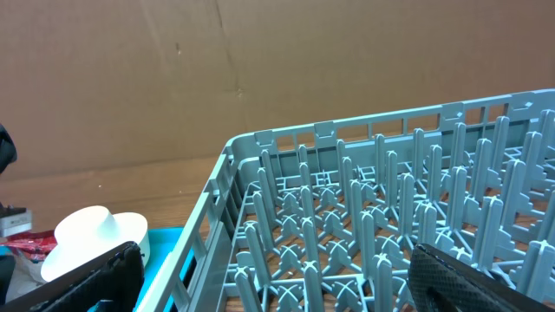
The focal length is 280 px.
the grey dish rack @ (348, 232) left/right from fingers ... 88mm right
the grey dish rack camera distance ... 343mm
